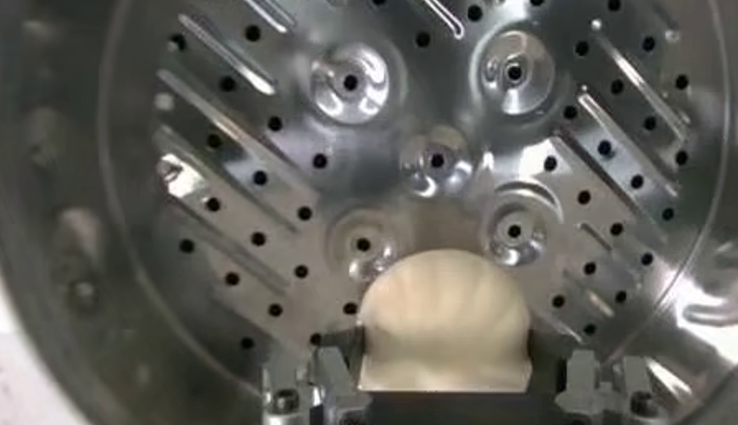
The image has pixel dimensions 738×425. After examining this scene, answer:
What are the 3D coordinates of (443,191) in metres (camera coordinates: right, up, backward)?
(0.035, 0.009, -0.248)

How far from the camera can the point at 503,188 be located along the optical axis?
0.249 m

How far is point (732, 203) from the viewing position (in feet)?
0.793

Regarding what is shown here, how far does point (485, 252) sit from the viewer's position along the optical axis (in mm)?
257

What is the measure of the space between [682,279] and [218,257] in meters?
0.223

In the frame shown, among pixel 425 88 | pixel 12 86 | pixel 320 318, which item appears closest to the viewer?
pixel 12 86

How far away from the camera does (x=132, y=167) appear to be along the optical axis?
0.751ft

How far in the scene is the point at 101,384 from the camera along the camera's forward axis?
0.196 m

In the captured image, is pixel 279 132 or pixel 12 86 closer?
pixel 12 86

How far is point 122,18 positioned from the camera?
0.207 metres

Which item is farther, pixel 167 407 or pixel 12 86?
pixel 167 407

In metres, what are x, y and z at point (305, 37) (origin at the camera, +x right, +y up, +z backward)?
(-0.025, 0.071, -0.226)

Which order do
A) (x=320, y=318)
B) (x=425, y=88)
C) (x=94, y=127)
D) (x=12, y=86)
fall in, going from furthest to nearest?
(x=320, y=318), (x=425, y=88), (x=94, y=127), (x=12, y=86)

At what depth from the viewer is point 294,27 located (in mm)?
225

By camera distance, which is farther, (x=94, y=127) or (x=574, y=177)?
(x=574, y=177)

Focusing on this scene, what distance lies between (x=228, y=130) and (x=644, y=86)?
0.185 m

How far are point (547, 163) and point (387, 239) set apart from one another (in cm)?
8.2

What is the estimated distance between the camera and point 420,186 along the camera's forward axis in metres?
0.247

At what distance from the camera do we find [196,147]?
9.31 inches

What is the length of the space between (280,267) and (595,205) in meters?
0.151

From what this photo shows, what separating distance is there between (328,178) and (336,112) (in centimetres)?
2.9

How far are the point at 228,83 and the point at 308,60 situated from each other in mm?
34

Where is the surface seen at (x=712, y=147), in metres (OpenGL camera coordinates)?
(0.164, 0.031, -0.245)
